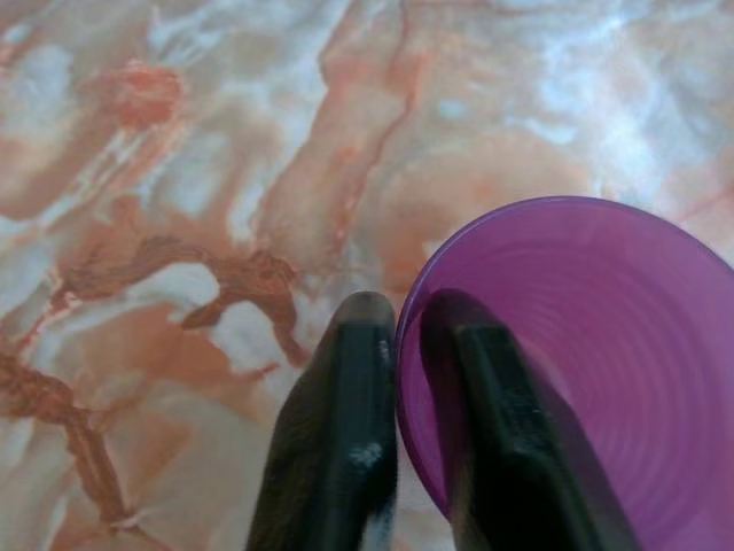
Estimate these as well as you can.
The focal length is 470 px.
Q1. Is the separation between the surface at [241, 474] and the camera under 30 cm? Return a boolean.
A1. true

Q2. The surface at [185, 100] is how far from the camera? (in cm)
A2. 22.4 cm or so.

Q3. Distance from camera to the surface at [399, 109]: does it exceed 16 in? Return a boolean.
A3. false

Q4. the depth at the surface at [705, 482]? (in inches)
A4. That's 4.2 in.

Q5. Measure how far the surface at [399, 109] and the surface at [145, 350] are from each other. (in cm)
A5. Close to 15.0 cm.

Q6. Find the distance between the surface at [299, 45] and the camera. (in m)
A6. Approximately 0.233 m.

